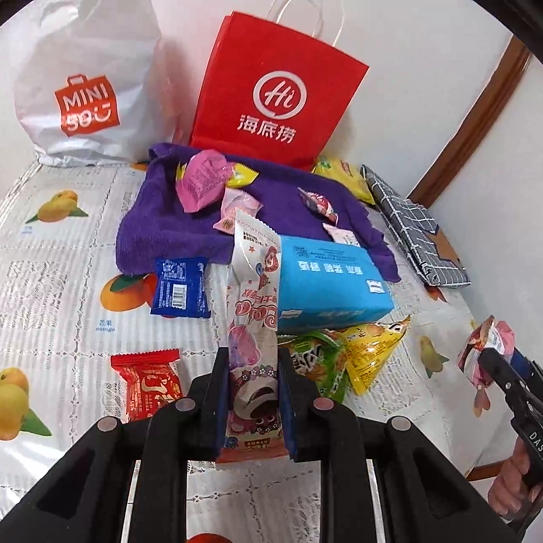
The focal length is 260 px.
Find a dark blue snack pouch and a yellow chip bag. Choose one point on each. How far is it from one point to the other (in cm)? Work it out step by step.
Dark blue snack pouch: pixel (181, 291), depth ≈ 21.9 cm
Yellow chip bag: pixel (369, 343), depth ≈ 22.6 cm
Difference across the image ≈ 18.1 cm
Depth difference = 22.6 − 21.9 = 0.7 cm
Total distance = √(difference across the image² + depth difference²) = √(18.1² + 0.7²) = 18.1 cm
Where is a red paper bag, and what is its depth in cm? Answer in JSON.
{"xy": [276, 93], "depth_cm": 30.4}
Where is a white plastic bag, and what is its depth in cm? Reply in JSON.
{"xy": [100, 97], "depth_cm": 22.0}
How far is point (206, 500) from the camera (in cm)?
13.5
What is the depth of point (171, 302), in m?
0.212
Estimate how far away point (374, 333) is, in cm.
22.9
